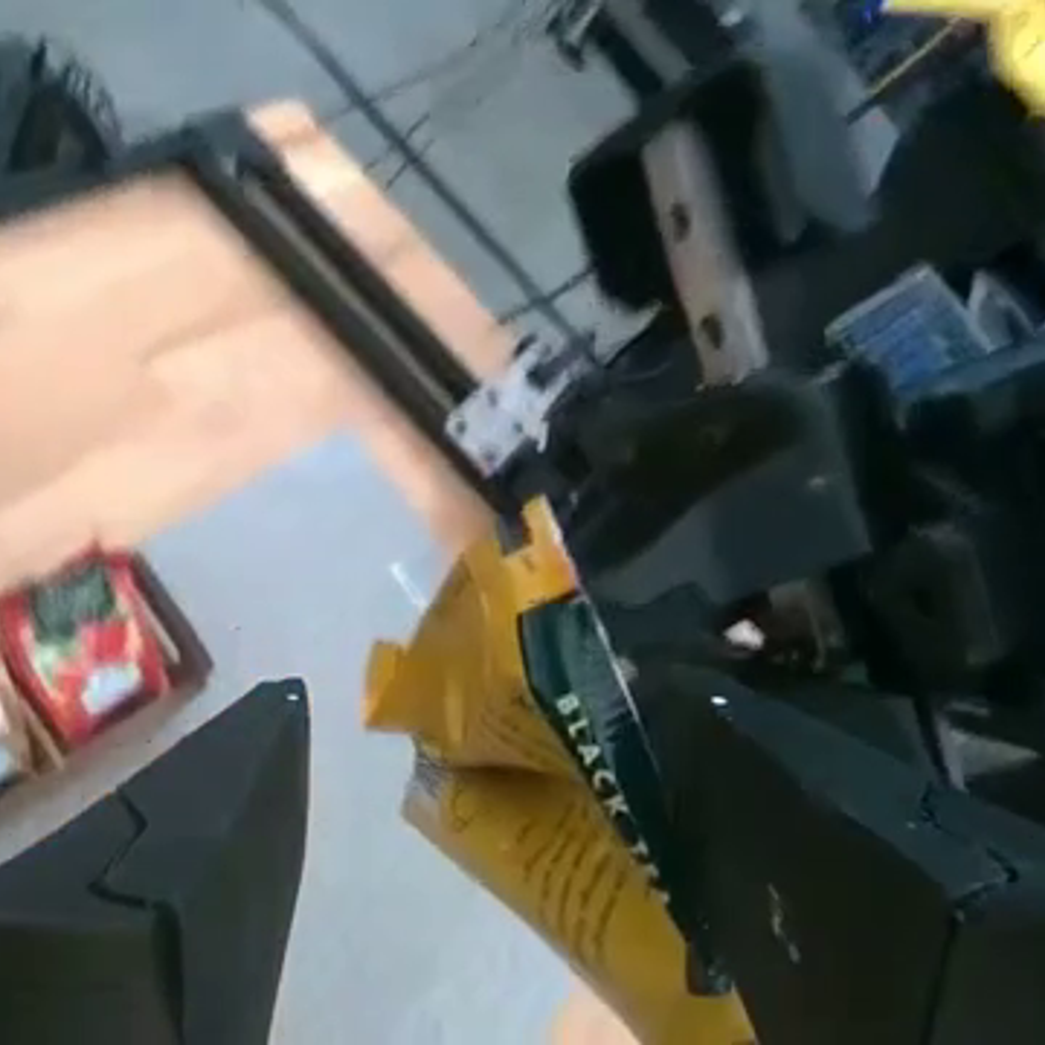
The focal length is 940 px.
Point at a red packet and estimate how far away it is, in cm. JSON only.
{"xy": [76, 628], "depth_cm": 42.6}
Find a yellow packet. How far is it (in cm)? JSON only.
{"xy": [515, 825], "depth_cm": 11.3}
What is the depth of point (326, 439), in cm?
66.3
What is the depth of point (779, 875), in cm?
7.9
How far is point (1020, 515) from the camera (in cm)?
15.3
